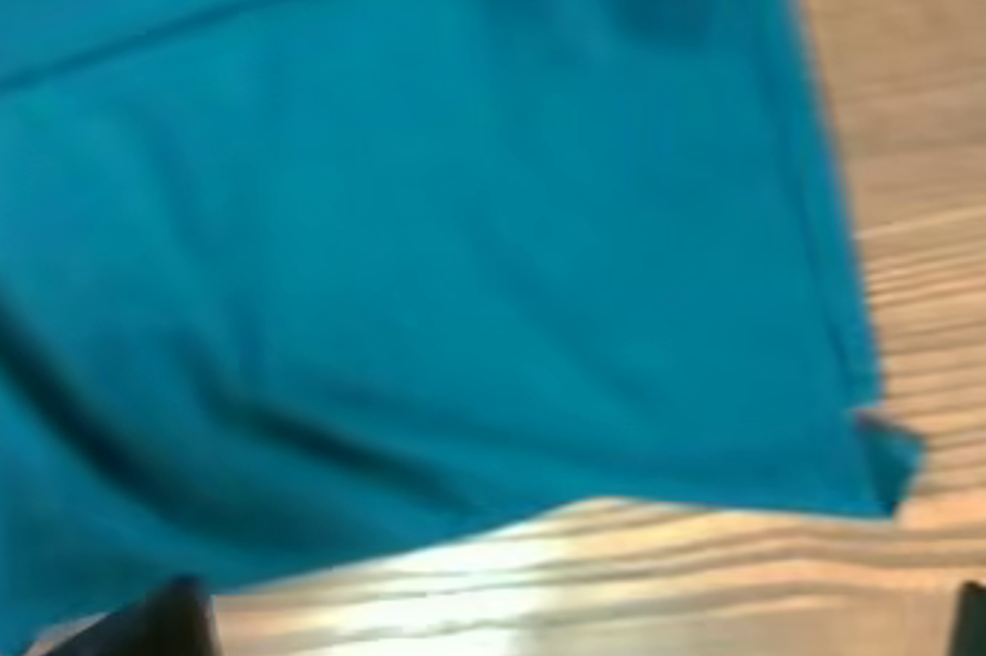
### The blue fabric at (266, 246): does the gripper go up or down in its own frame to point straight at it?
Move the gripper down.

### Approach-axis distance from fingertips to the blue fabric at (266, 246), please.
It's 305 mm.

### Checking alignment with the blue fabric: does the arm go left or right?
Left, that's it.

